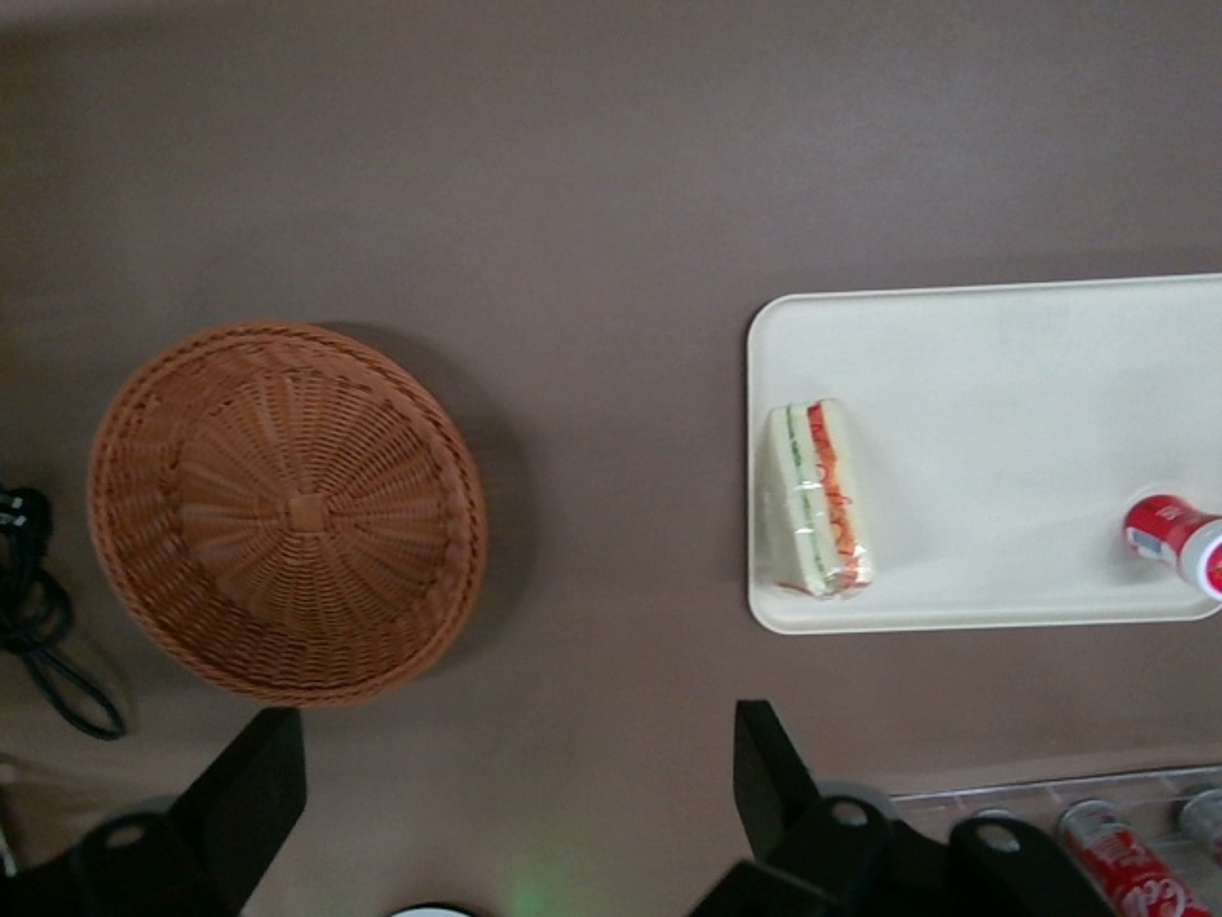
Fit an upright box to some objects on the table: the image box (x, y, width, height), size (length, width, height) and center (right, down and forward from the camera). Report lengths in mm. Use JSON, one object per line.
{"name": "brown wicker basket", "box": [90, 323, 397, 384], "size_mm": [282, 281, 58], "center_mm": [-234, 43, 565]}

